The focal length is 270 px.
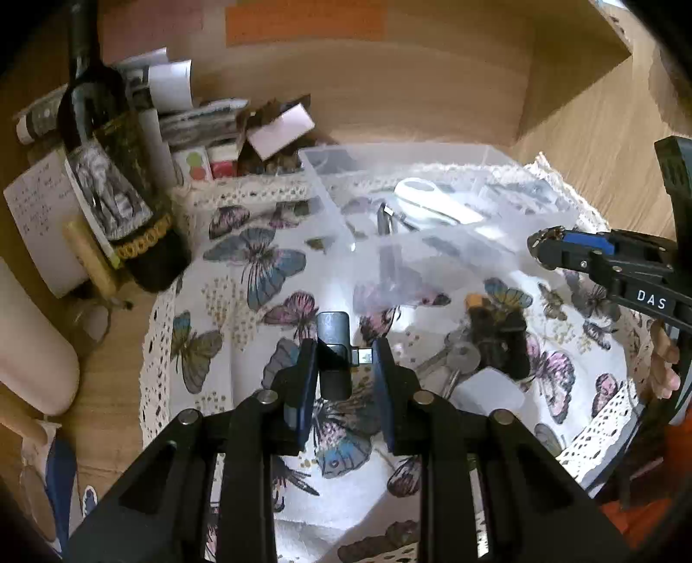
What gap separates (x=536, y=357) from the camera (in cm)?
16.7

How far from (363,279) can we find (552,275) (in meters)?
0.230

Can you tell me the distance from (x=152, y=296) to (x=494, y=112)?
0.583 metres

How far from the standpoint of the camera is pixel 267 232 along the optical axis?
248mm

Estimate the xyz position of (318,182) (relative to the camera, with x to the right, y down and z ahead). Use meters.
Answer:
(-0.021, -0.071, 0.185)

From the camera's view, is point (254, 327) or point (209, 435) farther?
point (254, 327)

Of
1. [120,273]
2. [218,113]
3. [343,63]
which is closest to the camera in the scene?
[218,113]

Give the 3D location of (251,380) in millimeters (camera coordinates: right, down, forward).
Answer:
(-61, 64, 154)

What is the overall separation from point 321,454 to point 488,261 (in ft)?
0.608

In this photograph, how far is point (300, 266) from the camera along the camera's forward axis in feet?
0.732

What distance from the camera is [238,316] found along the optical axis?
0.618ft

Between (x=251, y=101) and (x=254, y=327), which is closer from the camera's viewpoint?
(x=254, y=327)

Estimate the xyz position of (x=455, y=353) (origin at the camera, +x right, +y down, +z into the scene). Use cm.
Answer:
(7.6, 5.1, 17.1)

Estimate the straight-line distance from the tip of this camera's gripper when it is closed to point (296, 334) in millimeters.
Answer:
60

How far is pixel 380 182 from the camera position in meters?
0.325

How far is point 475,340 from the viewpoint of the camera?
174 millimetres

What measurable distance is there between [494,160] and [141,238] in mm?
400

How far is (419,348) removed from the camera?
0.581 feet

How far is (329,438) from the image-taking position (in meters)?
0.134

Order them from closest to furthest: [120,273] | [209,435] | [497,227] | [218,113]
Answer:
1. [209,435]
2. [497,227]
3. [218,113]
4. [120,273]

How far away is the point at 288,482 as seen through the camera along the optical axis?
11.3cm

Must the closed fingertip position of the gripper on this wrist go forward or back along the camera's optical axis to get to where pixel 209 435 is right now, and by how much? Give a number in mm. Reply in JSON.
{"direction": "back", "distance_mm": 69}

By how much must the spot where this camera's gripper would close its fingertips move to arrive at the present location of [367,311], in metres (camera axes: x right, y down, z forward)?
(0.016, -0.012, 0.061)

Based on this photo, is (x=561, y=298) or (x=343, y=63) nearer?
(x=561, y=298)

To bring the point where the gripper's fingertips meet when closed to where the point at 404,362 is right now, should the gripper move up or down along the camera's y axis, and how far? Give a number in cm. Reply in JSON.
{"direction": "down", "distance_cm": 2.0}

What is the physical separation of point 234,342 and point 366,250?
11.3 cm

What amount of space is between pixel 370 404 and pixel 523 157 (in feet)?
1.757
